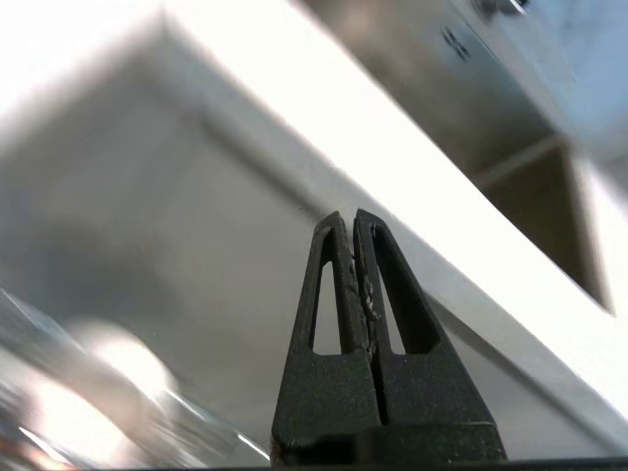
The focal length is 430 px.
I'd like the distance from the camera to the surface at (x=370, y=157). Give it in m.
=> 0.303 metres.
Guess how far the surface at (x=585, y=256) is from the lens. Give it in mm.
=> 493 millimetres.
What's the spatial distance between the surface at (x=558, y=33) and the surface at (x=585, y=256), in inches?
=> 16.4 inches.
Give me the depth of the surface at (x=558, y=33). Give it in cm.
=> 68.9 centimetres.
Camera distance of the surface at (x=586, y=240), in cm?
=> 50.6 centimetres.
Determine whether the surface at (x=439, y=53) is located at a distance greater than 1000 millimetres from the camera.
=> Nope.
